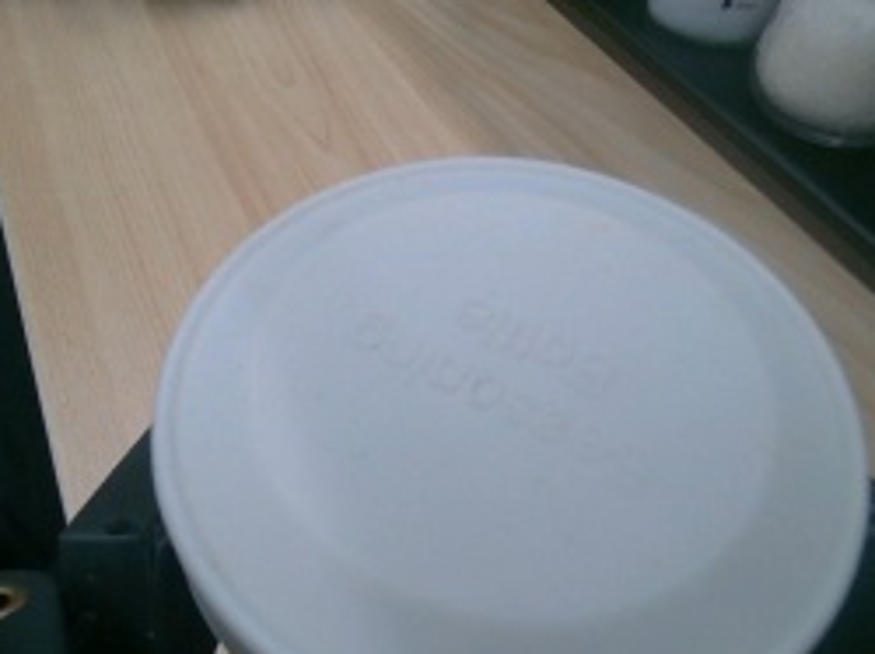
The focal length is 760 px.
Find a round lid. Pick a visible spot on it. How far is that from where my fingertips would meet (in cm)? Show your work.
Where the fingertips would meet: pixel (450, 451), depth ~ 11.2 cm
Round lid: pixel (512, 456), depth ~ 6.5 cm
Forward = object depth - fingertip depth = 6.5 - 11.2 = -4.7 cm
Right of the fingertips ~ 0.2 cm
Down from the fingertips ~ -0.3 cm
Distance = sqrt(forward**2 + right**2 + down**2) = sqrt((-4.7)**2 + 0.2**2 + (-0.3)**2) = 4.7 cm
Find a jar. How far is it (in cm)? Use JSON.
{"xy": [869, 33], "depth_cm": 25.2}
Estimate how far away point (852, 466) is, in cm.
6.4
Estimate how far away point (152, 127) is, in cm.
31.0
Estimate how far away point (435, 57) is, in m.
0.34
